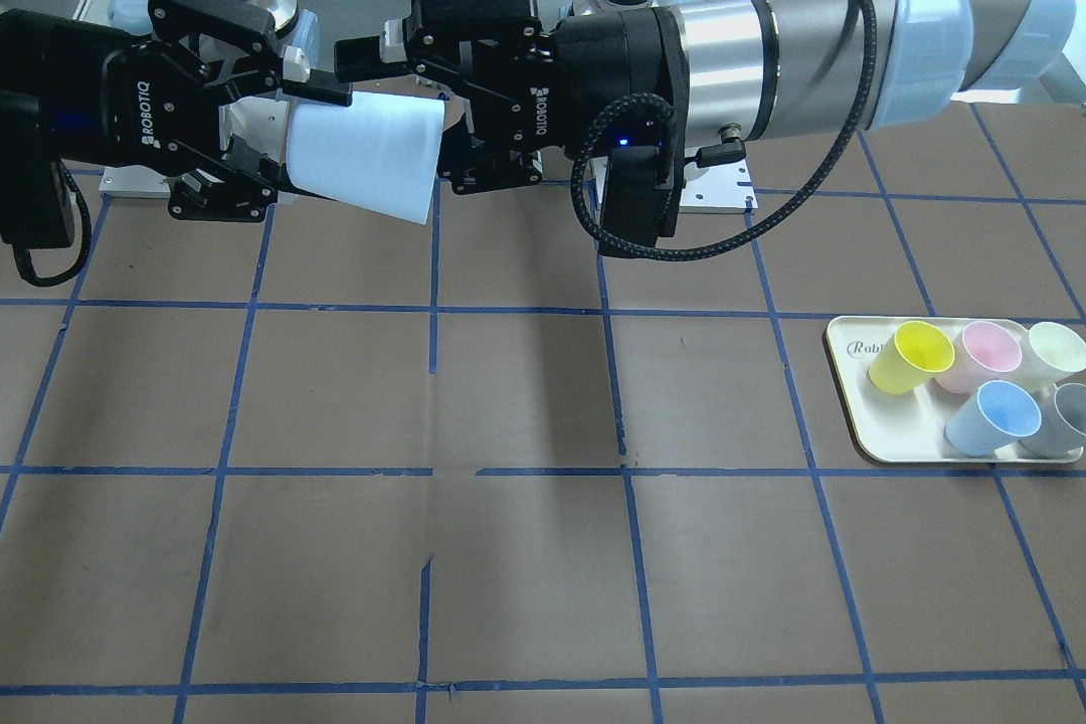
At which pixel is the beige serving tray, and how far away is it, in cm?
(913, 424), 90.9 cm
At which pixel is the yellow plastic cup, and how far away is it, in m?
(915, 352), 0.919 m
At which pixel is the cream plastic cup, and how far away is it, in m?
(1050, 354), 0.920 m
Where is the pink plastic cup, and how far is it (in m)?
(983, 351), 0.918 m
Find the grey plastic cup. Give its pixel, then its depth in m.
(1072, 416), 0.880 m
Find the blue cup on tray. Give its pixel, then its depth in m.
(1000, 413), 0.872 m
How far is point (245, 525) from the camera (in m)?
0.808
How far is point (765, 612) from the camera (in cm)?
78.8
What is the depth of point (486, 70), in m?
0.368
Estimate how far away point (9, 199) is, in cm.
34.2
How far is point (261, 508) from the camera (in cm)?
82.7
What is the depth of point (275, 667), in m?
0.735
